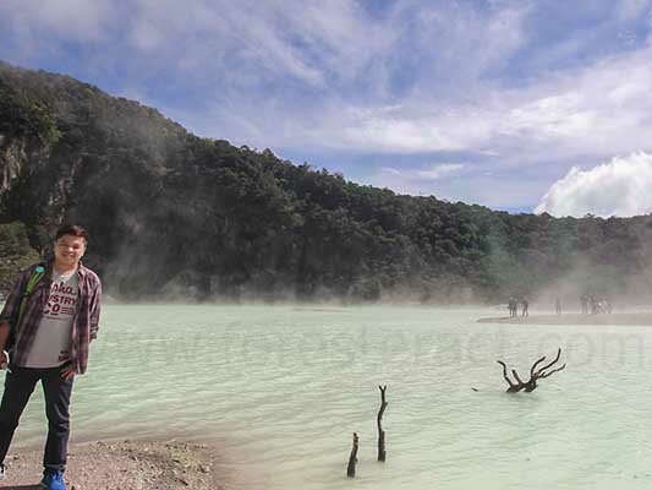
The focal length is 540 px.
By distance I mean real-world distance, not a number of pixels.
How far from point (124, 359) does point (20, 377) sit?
10256 mm

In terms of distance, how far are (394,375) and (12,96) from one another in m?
81.5

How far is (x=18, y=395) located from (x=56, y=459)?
66 centimetres

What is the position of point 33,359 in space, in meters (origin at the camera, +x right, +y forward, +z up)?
(-2.14, 4.00, -0.84)

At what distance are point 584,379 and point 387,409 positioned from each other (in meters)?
5.16

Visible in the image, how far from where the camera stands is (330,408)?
27.6 feet

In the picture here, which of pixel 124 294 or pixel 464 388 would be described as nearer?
pixel 464 388

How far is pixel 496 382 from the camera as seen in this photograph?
10692 millimetres

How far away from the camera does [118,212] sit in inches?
2976

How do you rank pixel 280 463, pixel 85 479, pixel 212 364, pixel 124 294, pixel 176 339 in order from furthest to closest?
pixel 124 294, pixel 176 339, pixel 212 364, pixel 280 463, pixel 85 479

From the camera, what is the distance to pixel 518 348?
55.8 ft

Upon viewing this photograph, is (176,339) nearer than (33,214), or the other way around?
(176,339)

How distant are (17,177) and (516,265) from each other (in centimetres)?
6770

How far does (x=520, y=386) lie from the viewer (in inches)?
370

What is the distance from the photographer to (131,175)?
77.7 m

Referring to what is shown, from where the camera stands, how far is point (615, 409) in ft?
26.8

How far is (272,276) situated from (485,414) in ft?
218

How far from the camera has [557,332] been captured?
23.5 m

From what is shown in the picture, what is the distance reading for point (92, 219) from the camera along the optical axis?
74495 mm

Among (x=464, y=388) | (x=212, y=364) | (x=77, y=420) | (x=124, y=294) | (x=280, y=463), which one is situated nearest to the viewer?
(x=280, y=463)

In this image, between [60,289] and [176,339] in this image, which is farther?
[176,339]

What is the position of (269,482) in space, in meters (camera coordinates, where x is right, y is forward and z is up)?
(-0.54, 5.21, -2.30)

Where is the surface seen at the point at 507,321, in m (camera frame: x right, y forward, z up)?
(10.49, 30.60, -4.42)
